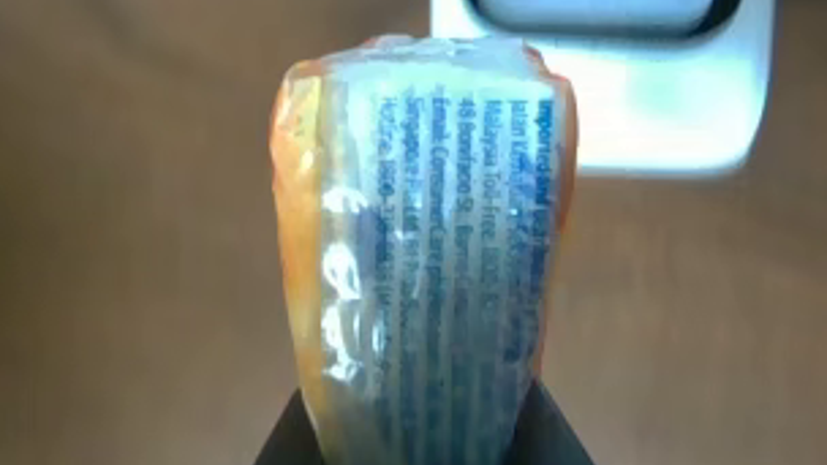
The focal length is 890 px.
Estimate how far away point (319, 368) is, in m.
0.072
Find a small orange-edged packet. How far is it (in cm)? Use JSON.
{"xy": [423, 134], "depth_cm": 7.0}
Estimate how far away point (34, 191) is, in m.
0.339
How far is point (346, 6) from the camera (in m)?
0.322
